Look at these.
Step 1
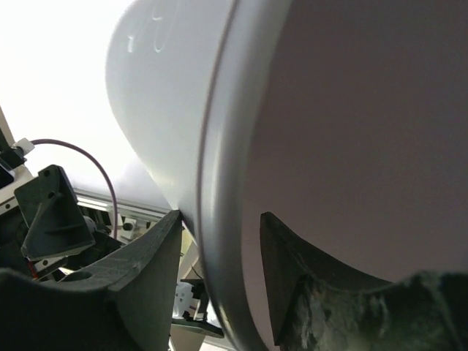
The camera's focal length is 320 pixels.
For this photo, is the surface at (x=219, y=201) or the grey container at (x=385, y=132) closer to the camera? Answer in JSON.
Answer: {"estimate": "surface at (x=219, y=201)"}
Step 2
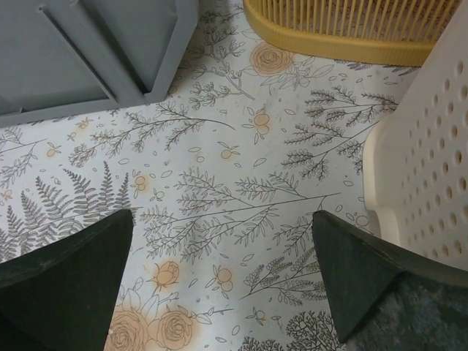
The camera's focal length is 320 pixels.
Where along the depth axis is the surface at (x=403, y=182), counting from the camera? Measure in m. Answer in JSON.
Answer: {"estimate_m": 0.189}
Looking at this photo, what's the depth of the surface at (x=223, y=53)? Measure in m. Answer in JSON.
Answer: {"estimate_m": 0.303}
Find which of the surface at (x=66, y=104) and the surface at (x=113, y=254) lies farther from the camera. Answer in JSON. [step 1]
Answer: {"estimate": "surface at (x=66, y=104)"}
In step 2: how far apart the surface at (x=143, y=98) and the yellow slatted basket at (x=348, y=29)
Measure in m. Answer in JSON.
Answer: {"estimate_m": 0.183}
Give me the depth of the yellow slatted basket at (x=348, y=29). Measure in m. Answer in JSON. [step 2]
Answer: {"estimate_m": 0.250}
